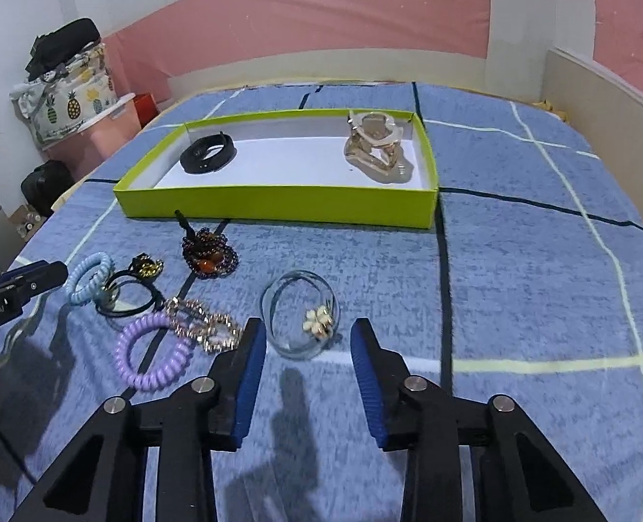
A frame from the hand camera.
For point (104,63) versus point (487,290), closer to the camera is point (487,290).
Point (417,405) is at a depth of 2.8 inches.
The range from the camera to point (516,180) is 9.6 inches.
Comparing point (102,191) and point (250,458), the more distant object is point (102,191).
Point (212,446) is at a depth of 2.5 inches.
